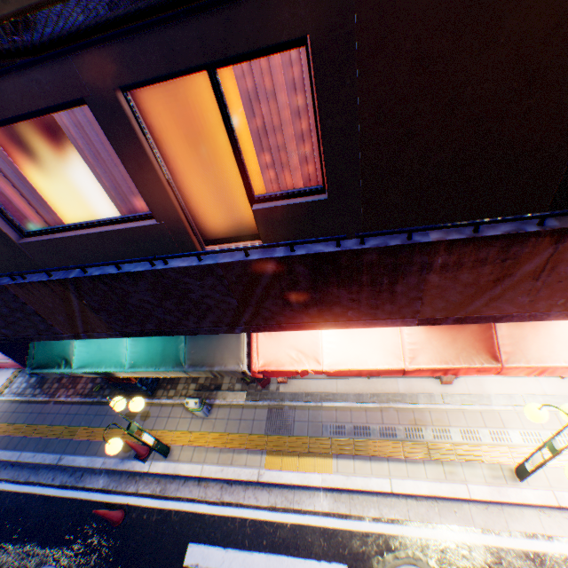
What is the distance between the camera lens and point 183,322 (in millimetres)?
3709

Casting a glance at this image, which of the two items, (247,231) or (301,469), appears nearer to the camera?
(247,231)

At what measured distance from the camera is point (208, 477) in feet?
21.5

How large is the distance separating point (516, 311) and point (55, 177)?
646 cm

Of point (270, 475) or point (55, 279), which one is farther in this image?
point (270, 475)

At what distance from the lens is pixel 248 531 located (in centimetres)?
575

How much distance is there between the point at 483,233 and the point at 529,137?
61.5 inches

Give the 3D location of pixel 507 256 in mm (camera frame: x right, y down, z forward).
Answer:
(1943, -243, 2473)

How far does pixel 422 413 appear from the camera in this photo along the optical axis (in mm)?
6434

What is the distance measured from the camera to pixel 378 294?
117 inches

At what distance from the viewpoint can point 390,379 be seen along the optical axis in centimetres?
714

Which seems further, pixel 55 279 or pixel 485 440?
pixel 485 440

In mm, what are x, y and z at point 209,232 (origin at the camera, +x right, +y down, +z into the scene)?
(-1281, -887, 4852)

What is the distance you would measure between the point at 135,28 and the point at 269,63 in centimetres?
130

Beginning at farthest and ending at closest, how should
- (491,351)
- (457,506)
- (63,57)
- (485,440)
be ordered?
1. (485,440)
2. (457,506)
3. (491,351)
4. (63,57)

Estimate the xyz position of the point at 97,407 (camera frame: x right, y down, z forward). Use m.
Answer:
(-5.51, 3.65, 8.38)

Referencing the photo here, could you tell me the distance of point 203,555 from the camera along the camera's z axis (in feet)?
18.5

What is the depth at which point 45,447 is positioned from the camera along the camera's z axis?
308 inches

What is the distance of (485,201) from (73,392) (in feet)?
38.0

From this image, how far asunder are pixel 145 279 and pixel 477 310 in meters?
3.60

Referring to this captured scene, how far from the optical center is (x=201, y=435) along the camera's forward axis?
7.14 meters

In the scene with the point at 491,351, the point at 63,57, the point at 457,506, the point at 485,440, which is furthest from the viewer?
the point at 485,440

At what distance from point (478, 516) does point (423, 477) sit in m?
1.00
